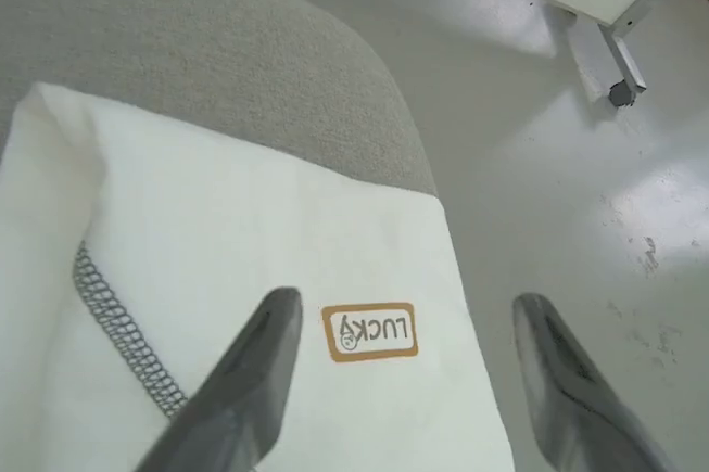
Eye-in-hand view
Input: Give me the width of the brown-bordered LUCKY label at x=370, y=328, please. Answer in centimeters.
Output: I'd say 2.0 cm.
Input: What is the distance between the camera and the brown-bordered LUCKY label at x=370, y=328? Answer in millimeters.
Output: It's 196 mm away.
